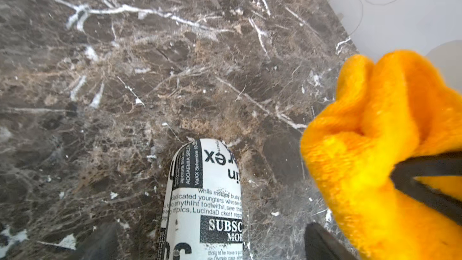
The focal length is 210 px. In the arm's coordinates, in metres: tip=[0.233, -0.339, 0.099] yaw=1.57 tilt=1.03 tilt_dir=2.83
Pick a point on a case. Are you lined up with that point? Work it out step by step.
Case: pixel (204, 220)
Going straight down, the gripper lands at: (167, 235)
Gap right in the picture ≈ 0.022 m
Gap up in the picture ≈ 0.008 m
Picture right, in the arm's axes = (cos(yaw), sin(yaw)) = (cos(1.57), sin(1.57)) = (0.001, 1.000)
Picture up, in the arm's axes = (-sin(yaw), cos(yaw)) = (-1.000, 0.001)
Move = gap right × picture right + gap up × picture up = 0.022 × (0.001, 1.000) + 0.008 × (-1.000, 0.001) = (-0.008, 0.022) m
Target = tip + move = (0.233, -0.339) + (-0.008, 0.022) = (0.225, -0.317) m
Distance to move = √((-0.008)² + 0.022²) = 0.023 m
Lined up (within 0.02 m)? 0.023 ≥ 0.02, so no
